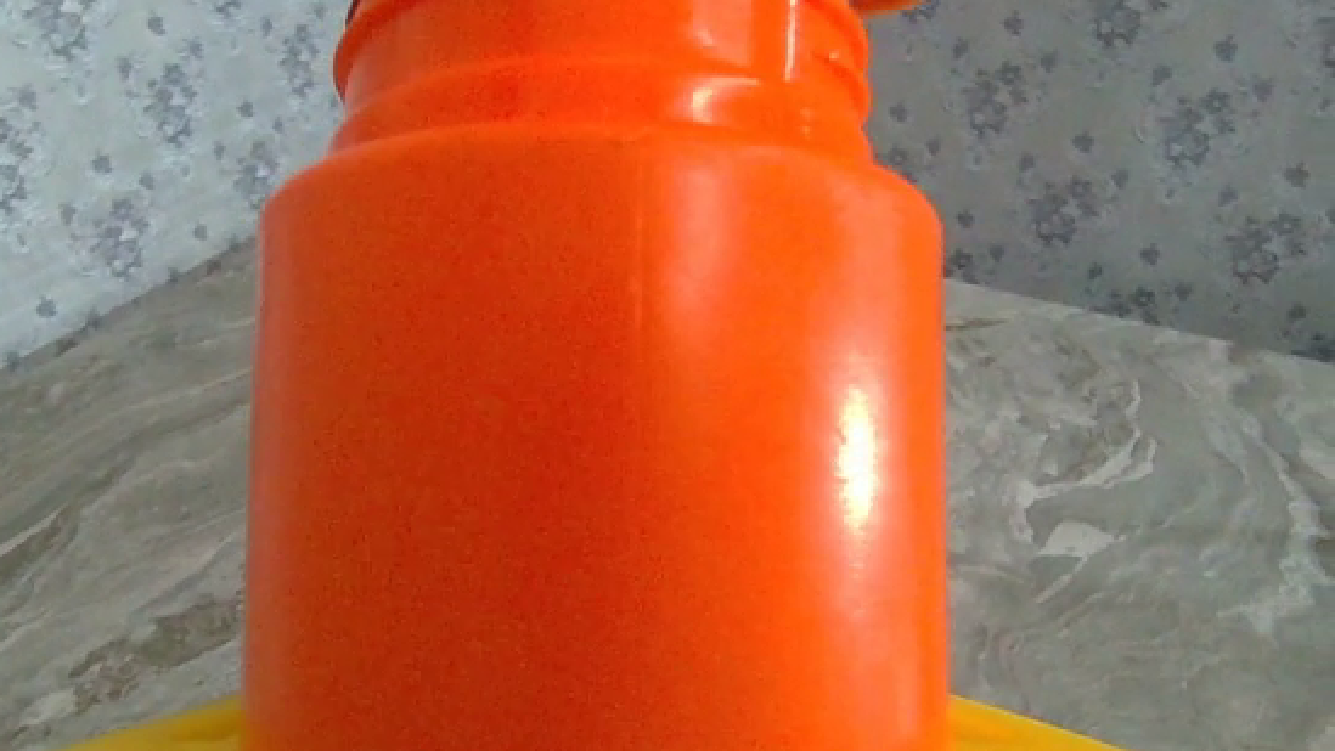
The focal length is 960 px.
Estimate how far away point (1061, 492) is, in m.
0.43
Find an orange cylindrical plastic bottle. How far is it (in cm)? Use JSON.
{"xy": [596, 669], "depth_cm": 4.9}
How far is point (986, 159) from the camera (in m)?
0.63
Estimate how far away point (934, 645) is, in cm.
6.0
